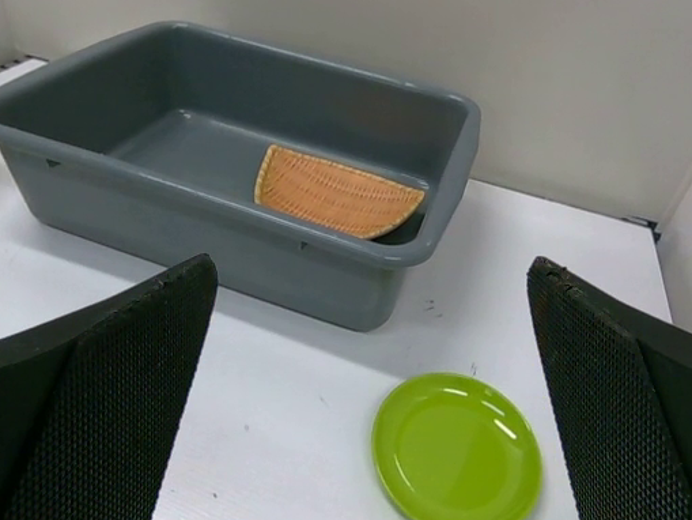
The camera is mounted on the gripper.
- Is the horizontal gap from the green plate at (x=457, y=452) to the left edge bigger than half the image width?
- Yes
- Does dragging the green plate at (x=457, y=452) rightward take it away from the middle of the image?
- Yes
